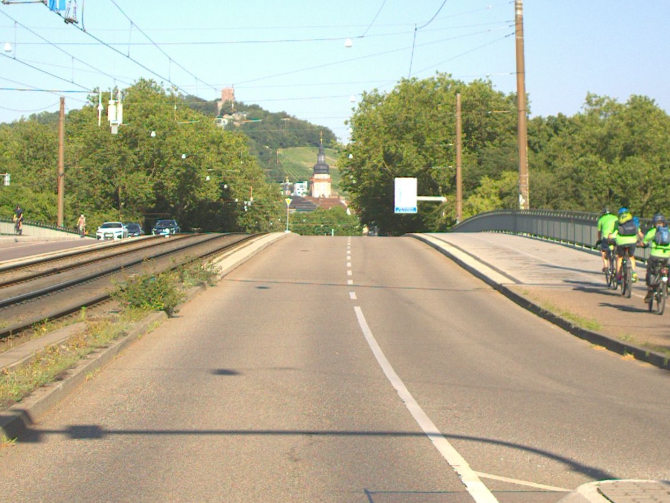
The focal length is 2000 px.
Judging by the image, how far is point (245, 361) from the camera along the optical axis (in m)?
23.7

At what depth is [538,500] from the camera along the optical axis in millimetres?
11733

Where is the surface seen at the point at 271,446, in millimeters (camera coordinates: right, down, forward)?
(-471, 1421, 14683)

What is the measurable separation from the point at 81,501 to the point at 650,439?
213 inches

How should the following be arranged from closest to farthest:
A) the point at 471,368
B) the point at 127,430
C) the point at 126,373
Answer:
the point at 127,430 < the point at 126,373 < the point at 471,368

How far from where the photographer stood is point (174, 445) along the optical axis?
579 inches

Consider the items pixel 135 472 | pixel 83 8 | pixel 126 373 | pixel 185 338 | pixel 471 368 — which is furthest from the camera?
pixel 83 8

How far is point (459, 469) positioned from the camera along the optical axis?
43.6ft

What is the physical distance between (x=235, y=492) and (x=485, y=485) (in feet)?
5.17

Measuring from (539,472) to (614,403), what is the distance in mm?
5438

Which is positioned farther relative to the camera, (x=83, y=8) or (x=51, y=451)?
(x=83, y=8)

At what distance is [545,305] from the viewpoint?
122ft

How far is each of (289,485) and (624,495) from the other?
2390mm

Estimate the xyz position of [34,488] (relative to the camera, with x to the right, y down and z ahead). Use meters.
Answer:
(-1.82, 1.42, 12.09)

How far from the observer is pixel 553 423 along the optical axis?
16.5 m

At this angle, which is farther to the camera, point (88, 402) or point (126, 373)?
point (126, 373)

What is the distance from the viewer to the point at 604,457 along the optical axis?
14.0 meters

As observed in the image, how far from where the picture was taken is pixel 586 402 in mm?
18552

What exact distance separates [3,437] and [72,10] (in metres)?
26.7

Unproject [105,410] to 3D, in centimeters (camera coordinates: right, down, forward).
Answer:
(-202, 139, 1756)

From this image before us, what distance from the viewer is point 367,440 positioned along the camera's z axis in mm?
15040

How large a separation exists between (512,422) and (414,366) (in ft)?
21.2

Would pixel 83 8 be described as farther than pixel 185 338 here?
Yes
